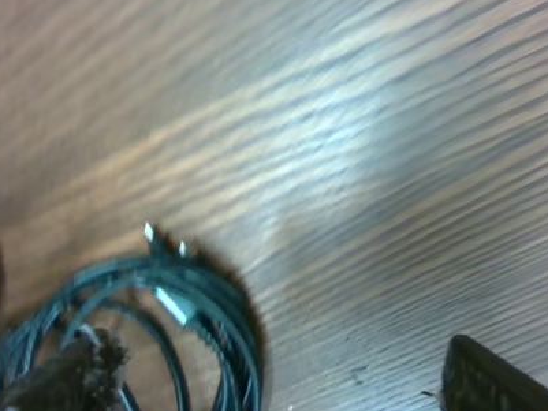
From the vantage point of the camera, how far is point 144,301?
0.218 metres

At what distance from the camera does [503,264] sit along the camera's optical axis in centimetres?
18.0

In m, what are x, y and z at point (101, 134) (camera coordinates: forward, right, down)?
(0.215, -0.083, -0.034)

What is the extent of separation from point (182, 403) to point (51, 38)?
0.618 ft

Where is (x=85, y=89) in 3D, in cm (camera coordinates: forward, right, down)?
(21.5, -9.1, -5.6)

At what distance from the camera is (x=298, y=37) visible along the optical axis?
190mm

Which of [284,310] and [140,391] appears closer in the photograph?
[284,310]

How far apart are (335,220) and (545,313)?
0.309 feet

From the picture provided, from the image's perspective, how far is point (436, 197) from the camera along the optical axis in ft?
0.603

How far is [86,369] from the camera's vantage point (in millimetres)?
78

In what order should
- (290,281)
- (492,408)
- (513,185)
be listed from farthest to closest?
(290,281), (513,185), (492,408)

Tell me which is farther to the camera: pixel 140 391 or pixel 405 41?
pixel 140 391

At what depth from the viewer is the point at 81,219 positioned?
0.726 ft

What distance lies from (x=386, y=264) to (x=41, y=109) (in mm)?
181

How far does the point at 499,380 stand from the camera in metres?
0.072

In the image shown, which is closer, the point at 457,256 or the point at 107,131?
the point at 457,256

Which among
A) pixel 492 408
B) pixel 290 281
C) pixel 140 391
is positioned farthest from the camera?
pixel 140 391

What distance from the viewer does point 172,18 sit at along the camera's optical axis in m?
0.202

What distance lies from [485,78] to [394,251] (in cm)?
8.1

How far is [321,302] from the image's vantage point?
19.9 cm

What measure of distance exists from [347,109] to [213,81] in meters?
0.062

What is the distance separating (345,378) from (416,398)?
0.032 m

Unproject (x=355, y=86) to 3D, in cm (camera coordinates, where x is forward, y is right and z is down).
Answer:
(18.7, 3.5, -5.1)
